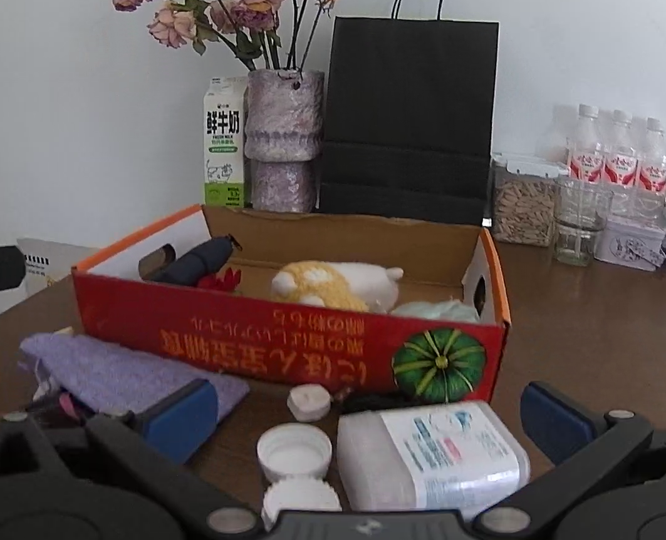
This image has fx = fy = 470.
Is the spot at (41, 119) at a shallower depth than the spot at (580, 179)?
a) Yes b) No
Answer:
b
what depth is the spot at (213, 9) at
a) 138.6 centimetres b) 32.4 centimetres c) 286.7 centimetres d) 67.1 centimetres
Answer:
d
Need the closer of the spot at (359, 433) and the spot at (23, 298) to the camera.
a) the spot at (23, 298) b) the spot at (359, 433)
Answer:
b
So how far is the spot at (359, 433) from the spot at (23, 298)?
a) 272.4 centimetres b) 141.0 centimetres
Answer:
b
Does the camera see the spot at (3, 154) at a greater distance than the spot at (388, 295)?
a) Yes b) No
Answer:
a
